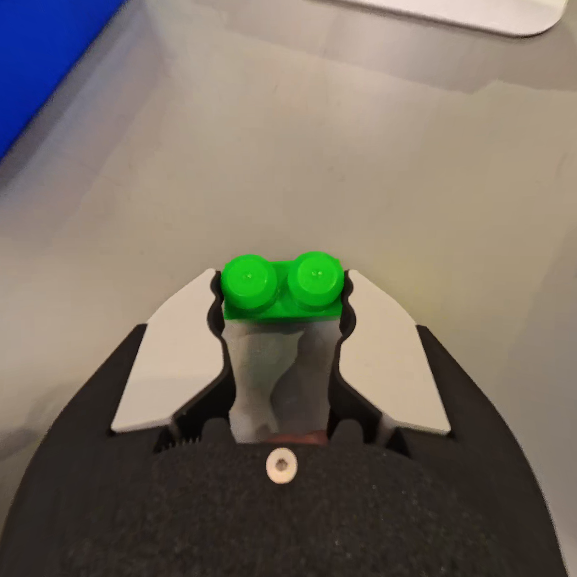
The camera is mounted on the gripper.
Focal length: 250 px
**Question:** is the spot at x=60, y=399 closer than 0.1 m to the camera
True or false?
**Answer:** false

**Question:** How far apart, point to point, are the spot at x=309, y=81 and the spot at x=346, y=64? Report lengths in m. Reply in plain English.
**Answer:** roughly 0.034 m

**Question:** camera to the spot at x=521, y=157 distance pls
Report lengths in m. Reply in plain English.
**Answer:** Somewhere near 0.177 m.

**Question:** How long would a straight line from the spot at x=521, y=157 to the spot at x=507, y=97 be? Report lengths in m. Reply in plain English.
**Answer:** They're about 0.052 m apart.

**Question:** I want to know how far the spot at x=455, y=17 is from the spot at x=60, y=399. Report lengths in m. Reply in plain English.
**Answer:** About 0.403 m, straight-line.

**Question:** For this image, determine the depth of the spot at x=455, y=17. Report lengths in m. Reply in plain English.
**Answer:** Around 0.209 m.

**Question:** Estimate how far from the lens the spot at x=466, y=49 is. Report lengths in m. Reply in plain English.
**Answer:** Approximately 0.205 m.

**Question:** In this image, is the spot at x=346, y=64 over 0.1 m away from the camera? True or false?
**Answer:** true

